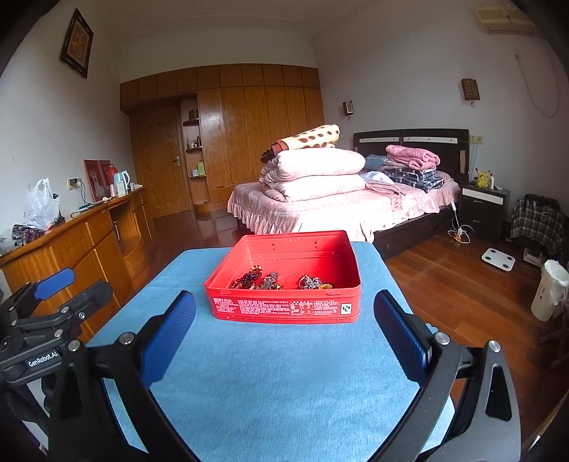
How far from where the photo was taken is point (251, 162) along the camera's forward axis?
350.7 centimetres

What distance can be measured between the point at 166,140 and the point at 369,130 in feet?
11.265

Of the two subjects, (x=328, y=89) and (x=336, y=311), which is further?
(x=328, y=89)

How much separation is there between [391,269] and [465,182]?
58.47 inches

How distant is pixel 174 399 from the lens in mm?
189

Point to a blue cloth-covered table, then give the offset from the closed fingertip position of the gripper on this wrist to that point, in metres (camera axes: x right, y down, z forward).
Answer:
(277,384), offset (-0.010, 0.148, 0.092)

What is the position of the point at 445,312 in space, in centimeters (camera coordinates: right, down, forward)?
(82.5, 40.9, 84.6)

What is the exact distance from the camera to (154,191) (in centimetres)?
344.1

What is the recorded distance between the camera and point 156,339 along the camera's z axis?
0.068 m

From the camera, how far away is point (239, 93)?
10.014 ft

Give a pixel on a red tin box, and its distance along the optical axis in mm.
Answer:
(285, 307), 314 mm

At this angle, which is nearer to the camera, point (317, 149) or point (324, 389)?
point (324, 389)

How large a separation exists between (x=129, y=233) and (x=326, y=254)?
77.44 inches

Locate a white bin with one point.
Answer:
(549, 290)

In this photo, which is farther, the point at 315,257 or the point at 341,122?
the point at 341,122

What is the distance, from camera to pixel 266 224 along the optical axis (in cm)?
141.8

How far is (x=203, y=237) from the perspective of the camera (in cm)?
241.2

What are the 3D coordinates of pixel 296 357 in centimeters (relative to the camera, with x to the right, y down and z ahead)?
(1.6, 16.7, 25.9)

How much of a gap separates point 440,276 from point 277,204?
1.171 m

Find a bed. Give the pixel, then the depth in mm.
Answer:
[338,210], 1166 mm

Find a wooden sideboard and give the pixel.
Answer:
(71,242)

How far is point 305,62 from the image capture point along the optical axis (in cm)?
326.1
